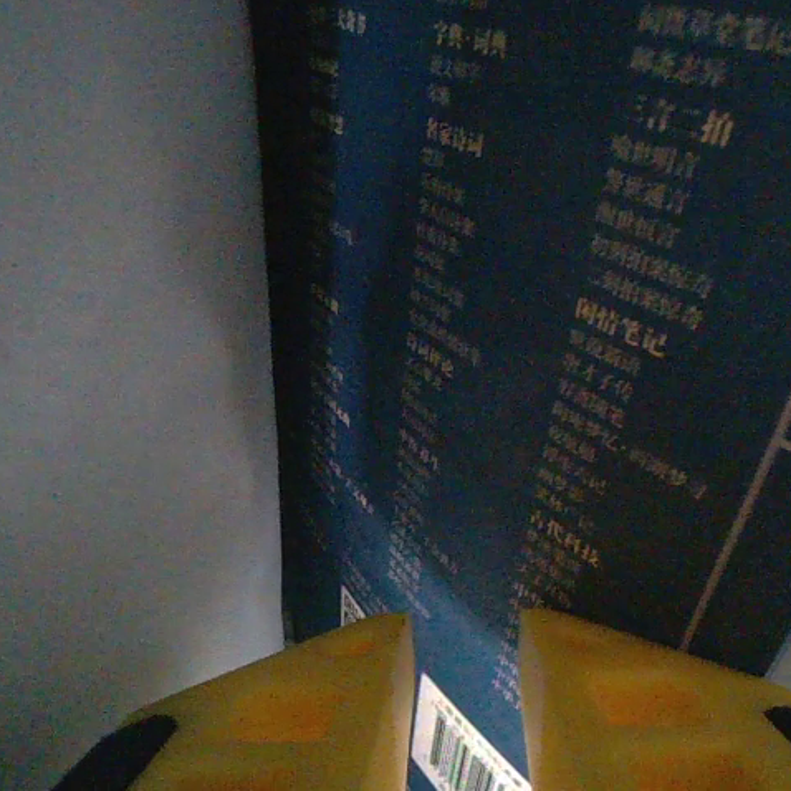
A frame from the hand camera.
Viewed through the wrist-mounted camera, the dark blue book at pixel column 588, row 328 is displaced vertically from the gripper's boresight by 1.9 inches up.
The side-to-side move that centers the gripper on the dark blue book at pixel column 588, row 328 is 0.5 inches to the right.
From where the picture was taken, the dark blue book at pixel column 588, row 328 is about 2.9 inches away.
